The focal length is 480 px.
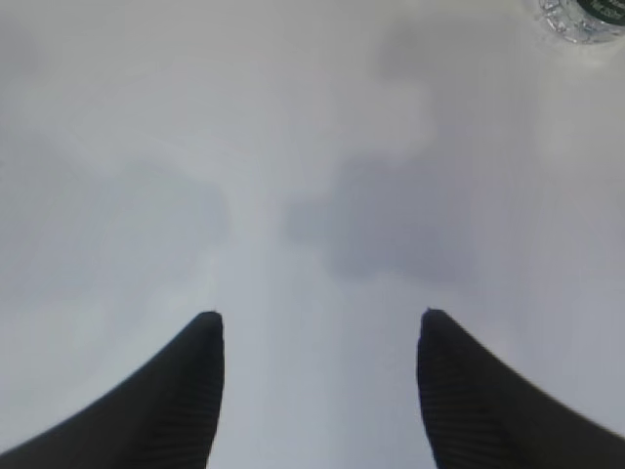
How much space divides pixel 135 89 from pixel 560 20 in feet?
0.771

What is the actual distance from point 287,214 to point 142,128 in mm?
88

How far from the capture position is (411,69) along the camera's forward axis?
0.877 feet

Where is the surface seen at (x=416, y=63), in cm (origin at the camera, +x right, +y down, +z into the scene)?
(5.8, -8.6, 26.8)

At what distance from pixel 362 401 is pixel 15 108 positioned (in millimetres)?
231

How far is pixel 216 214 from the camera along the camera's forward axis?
0.818 ft

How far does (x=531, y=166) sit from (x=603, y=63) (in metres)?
0.076

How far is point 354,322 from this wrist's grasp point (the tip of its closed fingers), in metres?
0.132

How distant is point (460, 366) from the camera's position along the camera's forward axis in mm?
90

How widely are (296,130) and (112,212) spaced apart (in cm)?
10.3

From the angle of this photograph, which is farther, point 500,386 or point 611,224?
point 611,224

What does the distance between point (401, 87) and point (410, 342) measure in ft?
0.451

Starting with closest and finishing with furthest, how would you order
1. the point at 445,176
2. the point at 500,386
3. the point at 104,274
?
the point at 500,386
the point at 104,274
the point at 445,176

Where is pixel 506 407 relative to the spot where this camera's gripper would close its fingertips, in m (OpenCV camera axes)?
(0.028, -0.002, -0.044)

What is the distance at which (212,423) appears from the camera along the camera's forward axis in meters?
0.108

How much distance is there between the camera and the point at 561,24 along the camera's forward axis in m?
0.272

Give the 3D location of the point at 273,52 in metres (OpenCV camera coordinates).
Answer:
(-0.021, -0.090, 0.261)

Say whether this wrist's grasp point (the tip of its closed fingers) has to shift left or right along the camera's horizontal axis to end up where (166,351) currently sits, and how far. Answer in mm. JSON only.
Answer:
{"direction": "left", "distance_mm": 32}

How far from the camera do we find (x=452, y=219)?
0.260m

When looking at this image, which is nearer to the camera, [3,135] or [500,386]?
[500,386]

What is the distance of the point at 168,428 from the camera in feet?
0.262

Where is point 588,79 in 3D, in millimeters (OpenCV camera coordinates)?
(157, -79, 276)

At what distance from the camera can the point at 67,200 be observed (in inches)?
9.59

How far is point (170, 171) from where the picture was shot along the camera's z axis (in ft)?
0.819

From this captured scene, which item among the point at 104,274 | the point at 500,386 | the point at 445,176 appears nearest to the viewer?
the point at 500,386

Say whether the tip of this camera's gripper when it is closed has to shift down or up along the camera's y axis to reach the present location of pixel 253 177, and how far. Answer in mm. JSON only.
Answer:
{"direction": "up", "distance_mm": 53}

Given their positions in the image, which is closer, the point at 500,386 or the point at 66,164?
the point at 500,386
